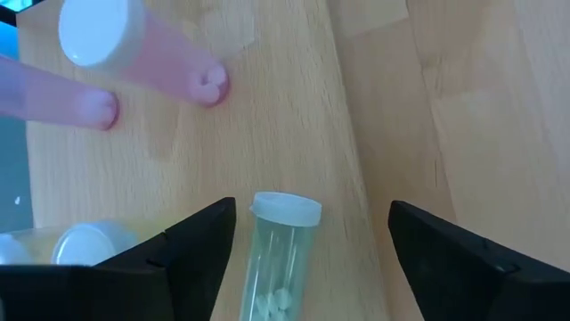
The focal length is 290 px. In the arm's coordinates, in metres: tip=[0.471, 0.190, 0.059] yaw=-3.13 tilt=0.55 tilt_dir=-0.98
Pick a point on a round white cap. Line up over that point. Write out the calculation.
Round white cap: pixel (93, 241)
Going straight down, the gripper lands at: (319, 212)
Offset right in the image ≈ -0.051 m
Offset up in the image ≈ -0.005 m
Image right, in the arm's axes = (cos(yaw), sin(yaw)) = (cos(-3.13), sin(-3.13)) = (-1.000, -0.012)
Image up, in the arm's axes = (-sin(yaw), cos(yaw)) = (0.012, -1.000)
Move = offset right × image right + offset up × image up = -0.051 × (-1.000, -0.012) + (-0.005) × (0.012, -1.000) = (0.051, 0.006) m
Target = tip + move = (0.471, 0.190) + (0.051, 0.006) = (0.522, 0.196) m
Length of the move = √(0.051² + 0.006²) = 0.051 m
Lined up to begin with (within 0.02 m)? 0.051 ≥ 0.02, so no
